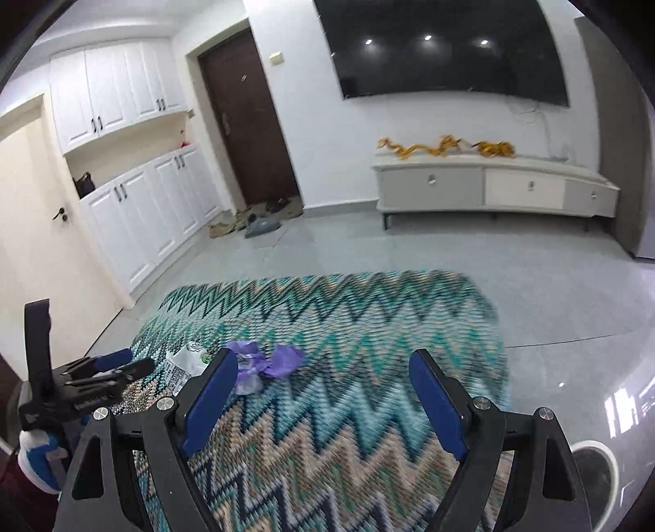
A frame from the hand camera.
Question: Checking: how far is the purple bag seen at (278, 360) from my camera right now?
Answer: 25.5 cm

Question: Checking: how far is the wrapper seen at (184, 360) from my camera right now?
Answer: 28.0 cm

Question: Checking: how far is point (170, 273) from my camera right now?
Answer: 184.6 cm

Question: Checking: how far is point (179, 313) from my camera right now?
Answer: 42.8 cm

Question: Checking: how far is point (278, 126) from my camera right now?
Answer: 202.7 cm

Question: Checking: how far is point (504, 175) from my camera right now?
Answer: 104.4 cm

